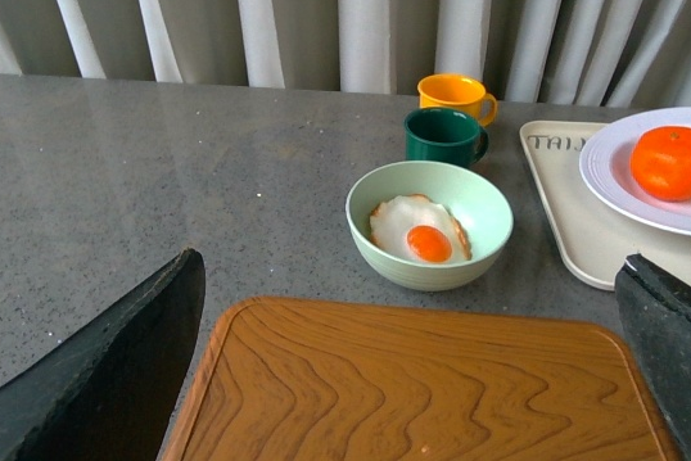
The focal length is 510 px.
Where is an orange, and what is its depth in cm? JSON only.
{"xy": [676, 159], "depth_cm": 46.6}
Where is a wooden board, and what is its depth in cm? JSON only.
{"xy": [302, 378], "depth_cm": 32.4}
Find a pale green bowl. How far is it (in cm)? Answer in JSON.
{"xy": [477, 203], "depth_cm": 43.9}
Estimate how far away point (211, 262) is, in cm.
42.8
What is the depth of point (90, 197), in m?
0.504
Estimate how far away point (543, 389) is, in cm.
31.9
